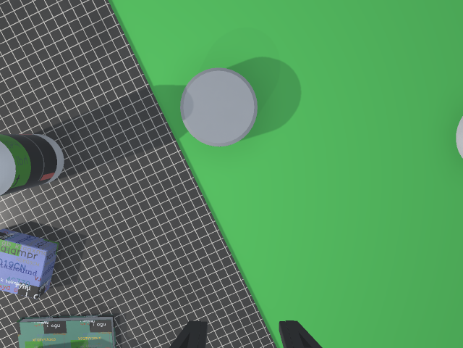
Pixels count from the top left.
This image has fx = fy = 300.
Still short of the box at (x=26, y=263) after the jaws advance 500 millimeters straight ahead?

No

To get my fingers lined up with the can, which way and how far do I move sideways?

Left: 15 millimeters

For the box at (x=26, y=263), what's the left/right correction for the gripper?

Left: 241 millimeters

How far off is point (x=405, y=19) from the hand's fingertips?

389 millimeters

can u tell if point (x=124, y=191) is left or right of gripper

Left

